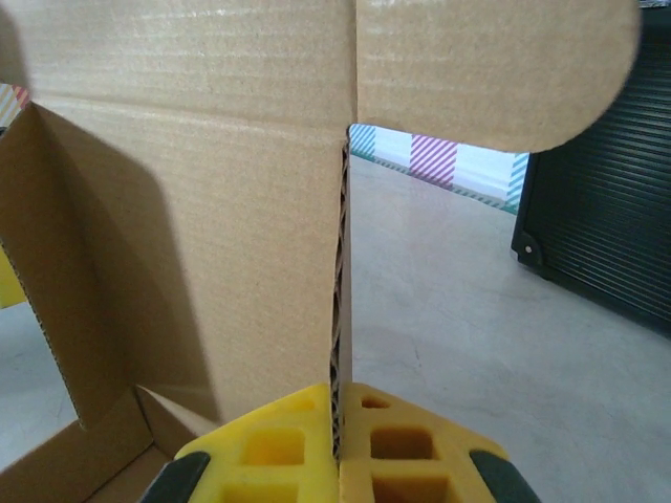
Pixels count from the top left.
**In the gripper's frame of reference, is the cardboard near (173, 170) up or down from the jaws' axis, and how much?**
up 44 mm

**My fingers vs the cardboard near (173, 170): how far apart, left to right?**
left 44 mm

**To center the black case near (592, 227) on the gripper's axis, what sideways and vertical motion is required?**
right 198 mm, then down 48 mm

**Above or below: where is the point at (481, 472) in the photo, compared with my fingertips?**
below

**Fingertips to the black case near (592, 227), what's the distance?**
roughly 301 mm

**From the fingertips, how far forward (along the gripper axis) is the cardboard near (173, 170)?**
roughly 41 mm

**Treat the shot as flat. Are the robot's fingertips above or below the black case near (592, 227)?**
below

